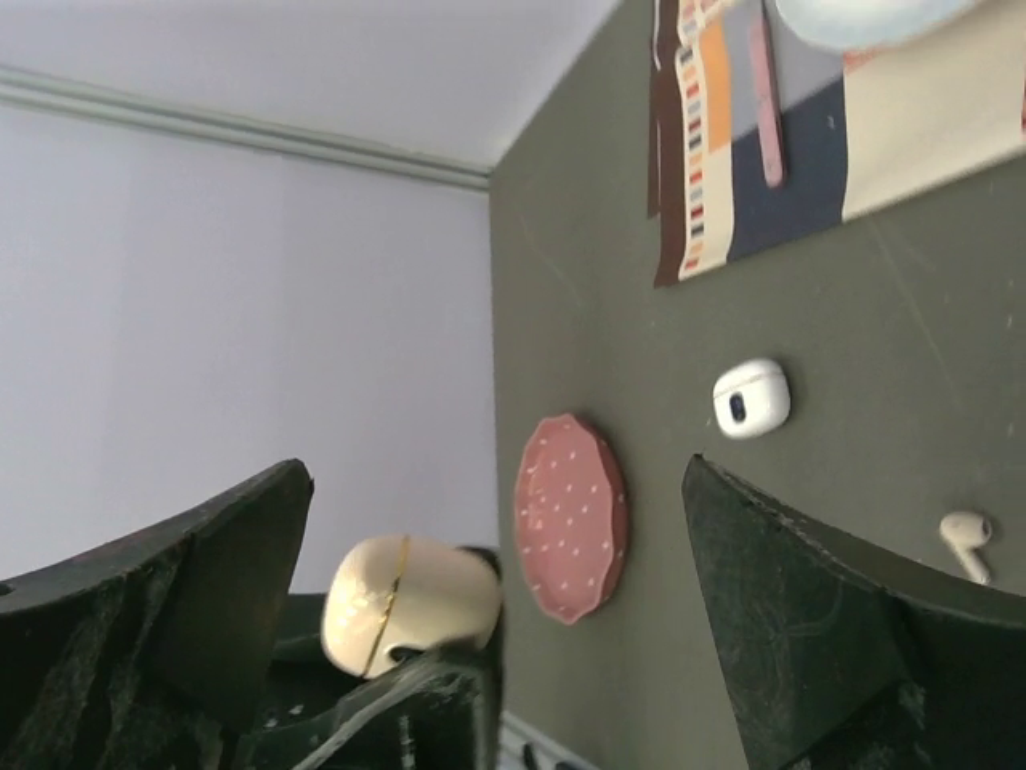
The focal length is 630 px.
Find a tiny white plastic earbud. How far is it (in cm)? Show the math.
Pixel: (967, 533)
Edge pixels: (965, 512), (965, 570)
Apparent size = 570 - 512 = 58 px
True size ≈ 2.7 cm
Distance from the camera = focal length × true size / apparent size = 630 × 2.7 / 58 = 29.3 cm
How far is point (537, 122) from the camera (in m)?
0.760
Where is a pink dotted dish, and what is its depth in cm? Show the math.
Pixel: (571, 504)
Edge pixels: (571, 416), (571, 623)
Apparent size = 623 - 416 = 207 px
True size ≈ 19.1 cm
Distance from the camera = focal length × true size / apparent size = 630 × 19.1 / 207 = 58.1 cm
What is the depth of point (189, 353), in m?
0.746
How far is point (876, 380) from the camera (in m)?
0.335
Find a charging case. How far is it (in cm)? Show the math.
Pixel: (749, 393)
Edge pixels: (715, 411), (787, 387)
Apparent size = √((787 - 715)² + (411 - 387)²) = 76 px
True size ≈ 4.8 cm
Distance from the camera = focal length × true size / apparent size = 630 × 4.8 / 76 = 39.8 cm
